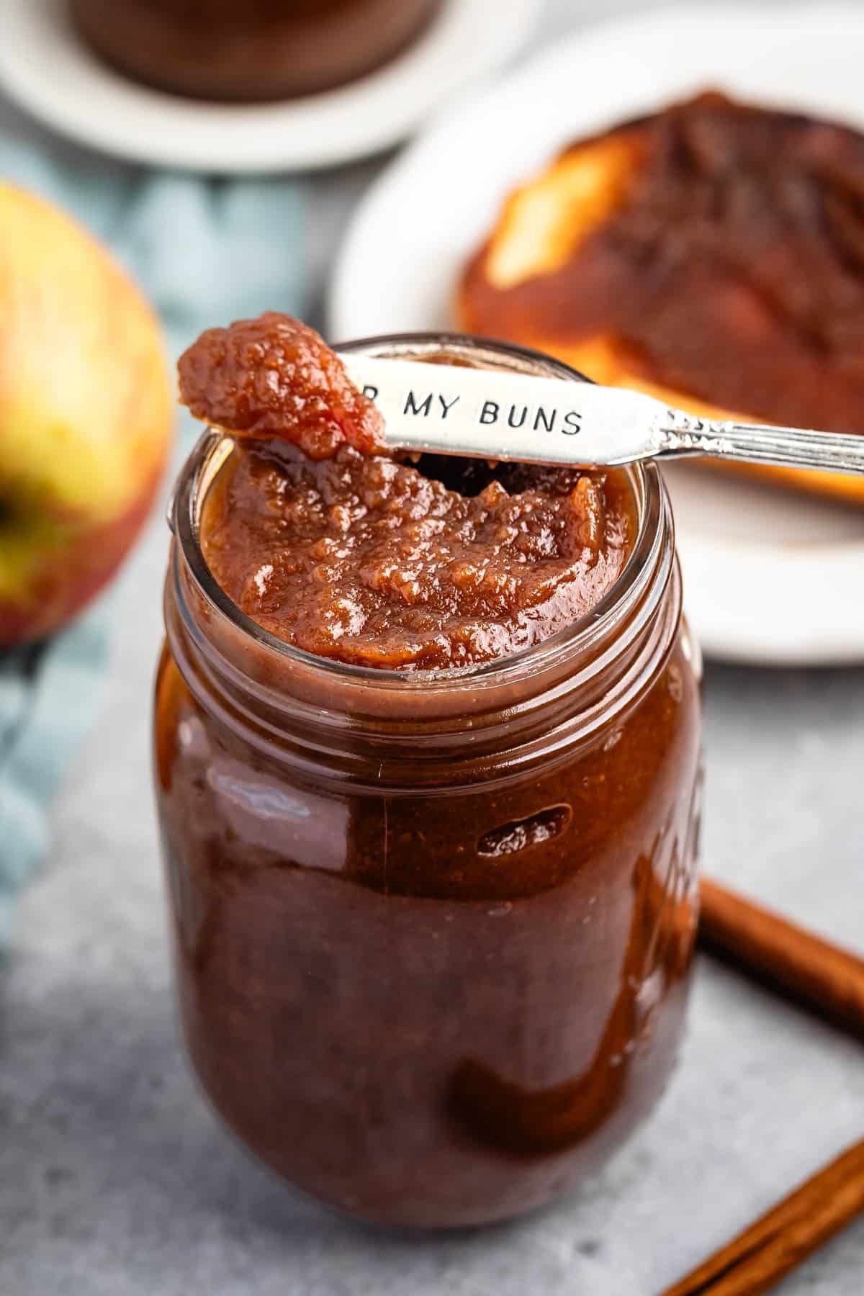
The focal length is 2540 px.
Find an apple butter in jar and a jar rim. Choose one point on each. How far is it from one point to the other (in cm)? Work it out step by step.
Apple butter in jar: pixel (421, 796), depth ≈ 35.4 cm
Jar rim: pixel (460, 674), depth ≈ 34.0 cm
Offset across the image ≈ 1.8 cm
Depth offset = 35.4 − 34.0 = 1.4 cm
Distance = √(offset across the image² + depth offset²) = √(1.8² + 1.4²) = 2.3 cm
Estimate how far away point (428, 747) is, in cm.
34.8
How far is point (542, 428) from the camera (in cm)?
36.4
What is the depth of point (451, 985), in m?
0.379
